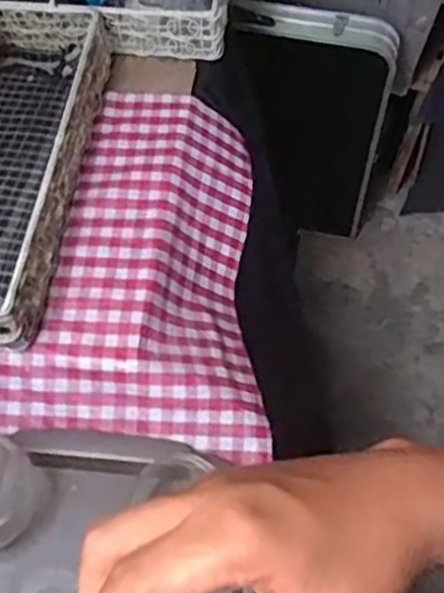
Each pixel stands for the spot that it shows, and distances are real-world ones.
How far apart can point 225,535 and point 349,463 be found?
0.070 metres

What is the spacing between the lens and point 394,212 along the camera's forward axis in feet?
5.328

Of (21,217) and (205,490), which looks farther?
(21,217)

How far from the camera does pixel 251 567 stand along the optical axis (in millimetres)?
282

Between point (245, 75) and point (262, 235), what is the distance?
39.4cm

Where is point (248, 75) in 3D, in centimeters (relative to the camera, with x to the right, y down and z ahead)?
(4.6, -37.9, 121.3)

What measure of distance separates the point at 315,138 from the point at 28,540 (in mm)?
897

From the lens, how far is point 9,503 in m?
0.706

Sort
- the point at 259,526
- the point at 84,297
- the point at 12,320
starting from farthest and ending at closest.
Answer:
the point at 84,297 → the point at 12,320 → the point at 259,526

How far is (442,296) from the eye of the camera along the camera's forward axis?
1546 millimetres

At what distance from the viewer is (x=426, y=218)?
1610mm

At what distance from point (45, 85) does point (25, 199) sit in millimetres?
172

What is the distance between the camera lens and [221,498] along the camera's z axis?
29.1 centimetres

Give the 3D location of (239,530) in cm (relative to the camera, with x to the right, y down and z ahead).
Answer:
(0.6, 8.2, 28.3)

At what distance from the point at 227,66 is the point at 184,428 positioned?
70.4 centimetres

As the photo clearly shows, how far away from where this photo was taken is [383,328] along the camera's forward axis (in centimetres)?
151.2

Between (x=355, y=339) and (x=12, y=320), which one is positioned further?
(x=355, y=339)

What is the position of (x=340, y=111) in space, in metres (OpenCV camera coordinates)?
(0.214, -0.334, 1.286)

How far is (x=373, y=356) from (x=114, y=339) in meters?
0.851

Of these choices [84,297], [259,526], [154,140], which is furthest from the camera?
[154,140]

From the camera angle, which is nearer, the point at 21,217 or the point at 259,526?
the point at 259,526

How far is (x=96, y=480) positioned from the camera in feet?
2.352

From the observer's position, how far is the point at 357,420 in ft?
4.654
